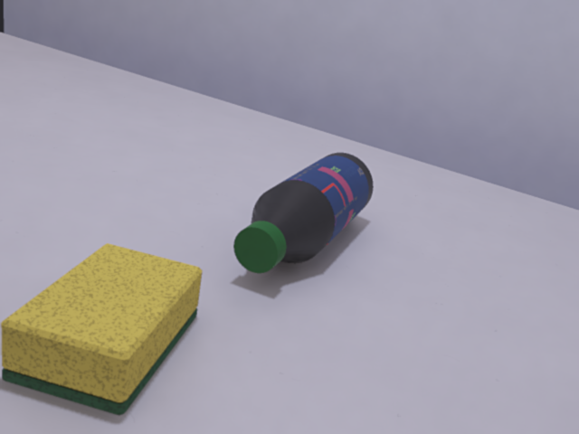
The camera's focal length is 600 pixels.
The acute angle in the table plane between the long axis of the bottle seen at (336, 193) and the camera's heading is 19°.
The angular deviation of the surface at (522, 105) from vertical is 0°.
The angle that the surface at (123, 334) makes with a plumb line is 90°.
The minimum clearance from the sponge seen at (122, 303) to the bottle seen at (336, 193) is 0.045 m.
